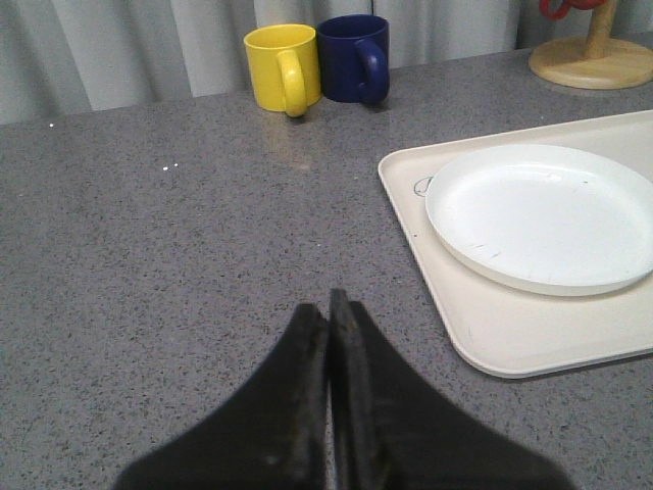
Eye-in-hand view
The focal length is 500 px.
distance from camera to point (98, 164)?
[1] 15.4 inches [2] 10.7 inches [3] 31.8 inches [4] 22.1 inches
[4] 22.1 inches
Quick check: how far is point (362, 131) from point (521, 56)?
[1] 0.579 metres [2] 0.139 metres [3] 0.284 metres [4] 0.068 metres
[3] 0.284 metres
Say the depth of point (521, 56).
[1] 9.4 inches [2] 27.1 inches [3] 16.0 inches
[2] 27.1 inches
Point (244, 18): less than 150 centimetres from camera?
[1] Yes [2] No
[1] Yes
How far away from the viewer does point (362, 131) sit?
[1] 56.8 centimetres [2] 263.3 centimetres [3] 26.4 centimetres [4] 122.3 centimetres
[1] 56.8 centimetres
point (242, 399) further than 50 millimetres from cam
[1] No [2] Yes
[2] Yes
